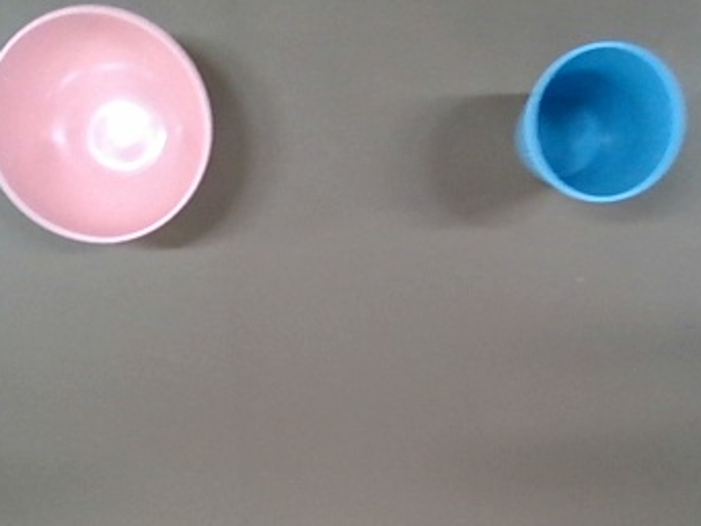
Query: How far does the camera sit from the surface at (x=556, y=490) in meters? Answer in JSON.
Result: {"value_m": 0.552}
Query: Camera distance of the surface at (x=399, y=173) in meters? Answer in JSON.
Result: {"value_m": 0.536}
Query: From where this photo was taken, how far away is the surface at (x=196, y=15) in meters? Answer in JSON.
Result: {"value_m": 0.529}
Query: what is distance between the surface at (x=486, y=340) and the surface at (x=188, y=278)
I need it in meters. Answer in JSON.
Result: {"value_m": 0.207}
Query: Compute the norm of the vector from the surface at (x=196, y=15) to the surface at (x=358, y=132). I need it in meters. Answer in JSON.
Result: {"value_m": 0.127}
